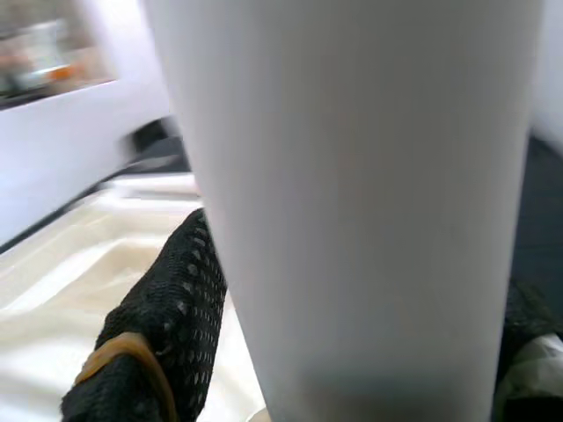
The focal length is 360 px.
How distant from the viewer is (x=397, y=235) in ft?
0.169

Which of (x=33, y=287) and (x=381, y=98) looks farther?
(x=33, y=287)

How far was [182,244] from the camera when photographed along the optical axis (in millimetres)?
70

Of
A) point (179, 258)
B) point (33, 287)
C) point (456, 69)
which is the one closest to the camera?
point (456, 69)

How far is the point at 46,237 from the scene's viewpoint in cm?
40.7

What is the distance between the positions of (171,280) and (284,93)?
0.123 ft

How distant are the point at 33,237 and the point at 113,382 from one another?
1.422ft

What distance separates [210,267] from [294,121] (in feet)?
0.118

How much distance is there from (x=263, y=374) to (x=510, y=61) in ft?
0.202

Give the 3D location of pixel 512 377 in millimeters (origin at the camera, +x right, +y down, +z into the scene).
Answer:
(37, 27, 57)

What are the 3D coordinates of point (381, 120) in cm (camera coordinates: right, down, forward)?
(1.3, -1.1, 4.5)

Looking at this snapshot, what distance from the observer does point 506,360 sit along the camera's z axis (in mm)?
58

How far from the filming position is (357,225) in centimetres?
5.1

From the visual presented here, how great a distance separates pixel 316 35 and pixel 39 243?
0.457 metres

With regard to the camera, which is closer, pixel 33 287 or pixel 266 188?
pixel 266 188

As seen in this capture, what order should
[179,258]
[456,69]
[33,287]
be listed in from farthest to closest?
[33,287] → [179,258] → [456,69]

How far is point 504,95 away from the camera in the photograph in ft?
0.154

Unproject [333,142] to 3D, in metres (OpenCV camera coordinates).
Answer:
(0.007, -0.008, 0.047)

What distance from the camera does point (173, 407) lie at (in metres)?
0.057

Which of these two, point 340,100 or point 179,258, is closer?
point 340,100

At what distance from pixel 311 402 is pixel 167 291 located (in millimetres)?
31

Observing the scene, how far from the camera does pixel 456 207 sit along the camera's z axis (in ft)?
0.166

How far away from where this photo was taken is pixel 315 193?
50mm
